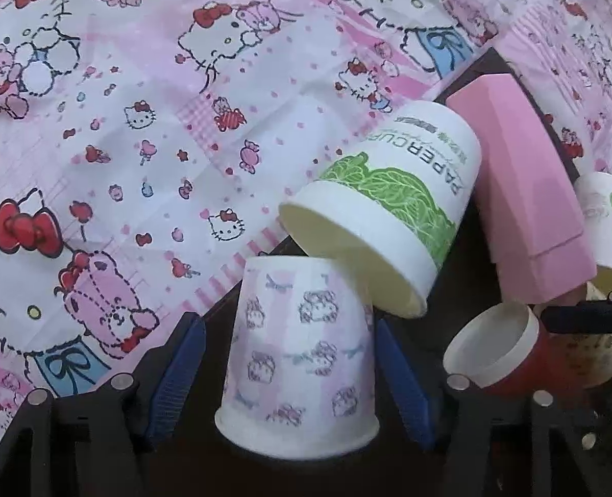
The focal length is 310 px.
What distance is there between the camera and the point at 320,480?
0.525ft

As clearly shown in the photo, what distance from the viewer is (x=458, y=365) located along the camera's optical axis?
14.6cm

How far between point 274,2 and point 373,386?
0.217 meters

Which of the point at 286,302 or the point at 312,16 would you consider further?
the point at 312,16

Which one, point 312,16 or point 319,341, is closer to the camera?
point 319,341

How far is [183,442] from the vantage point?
0.149 meters

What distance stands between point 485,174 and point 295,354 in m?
0.127

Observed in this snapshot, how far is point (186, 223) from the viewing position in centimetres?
15.6

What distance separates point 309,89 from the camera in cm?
16.1

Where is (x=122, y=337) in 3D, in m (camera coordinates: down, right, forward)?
(0.050, -0.100, 0.147)

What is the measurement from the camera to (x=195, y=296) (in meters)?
0.155

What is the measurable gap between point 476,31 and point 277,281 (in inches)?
9.58

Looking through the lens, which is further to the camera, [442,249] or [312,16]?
[312,16]

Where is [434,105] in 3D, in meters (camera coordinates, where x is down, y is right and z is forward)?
(-0.064, 0.059, 0.124)

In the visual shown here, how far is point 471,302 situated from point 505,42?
213 millimetres

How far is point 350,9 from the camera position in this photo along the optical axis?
164 millimetres

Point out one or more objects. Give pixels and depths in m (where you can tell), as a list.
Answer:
- green band [395,202]
- pink Hello Kitty tablecloth [109,116]: 0.143 m
- red cup [497,361]: 0.124 m

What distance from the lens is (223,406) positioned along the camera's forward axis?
0.361 ft
